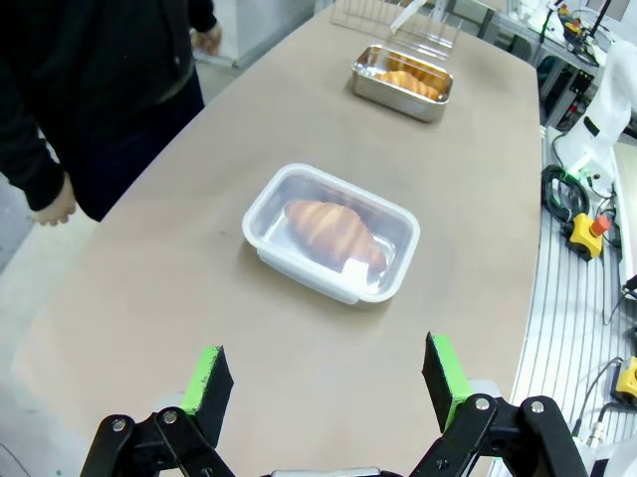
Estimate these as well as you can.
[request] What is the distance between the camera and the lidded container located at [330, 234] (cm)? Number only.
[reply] 47.4
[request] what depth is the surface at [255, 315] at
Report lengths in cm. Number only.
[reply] 41.6
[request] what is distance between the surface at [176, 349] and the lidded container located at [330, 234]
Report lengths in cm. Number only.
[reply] 24.4
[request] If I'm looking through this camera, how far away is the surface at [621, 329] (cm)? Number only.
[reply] 61.0
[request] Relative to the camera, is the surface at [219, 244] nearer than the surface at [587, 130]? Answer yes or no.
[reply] yes
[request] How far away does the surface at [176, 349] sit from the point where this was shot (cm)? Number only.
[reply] 38.3
